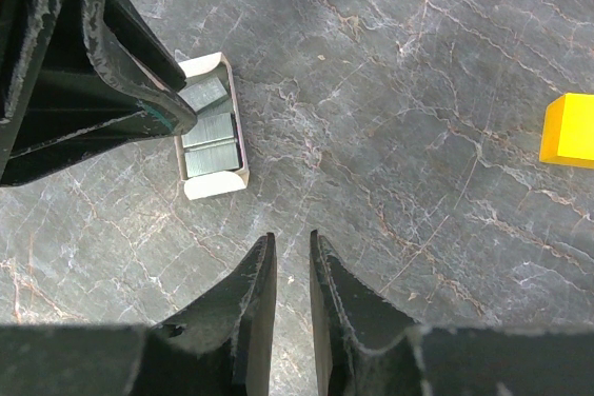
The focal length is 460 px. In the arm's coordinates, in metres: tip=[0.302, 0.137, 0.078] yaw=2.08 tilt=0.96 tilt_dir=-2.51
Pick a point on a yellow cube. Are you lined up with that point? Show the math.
Yellow cube: pixel (589, 120)
Spot straight below the gripper: (319, 237)
Offset right in the picture ≈ 0.110 m
Offset up in the picture ≈ 0.046 m
Picture right, in the arm's axes = (cos(yaw), sin(yaw)) = (cos(2.08), sin(2.08)) = (-0.487, 0.873)
Picture up, in the arm's axes = (-sin(yaw), cos(yaw)) = (-0.873, -0.487)
Move = offset right × picture right + offset up × picture up = 0.110 × (-0.487, 0.873) + 0.046 × (-0.873, -0.487) = (-0.094, 0.074) m
Goal = tip + move = (0.302, 0.137) + (-0.094, 0.074) = (0.208, 0.211) m
Distance to move = √((-0.094)² + 0.074²) = 0.120 m
Lined up (within 0.02 m)? 0.120 ≥ 0.02, so no
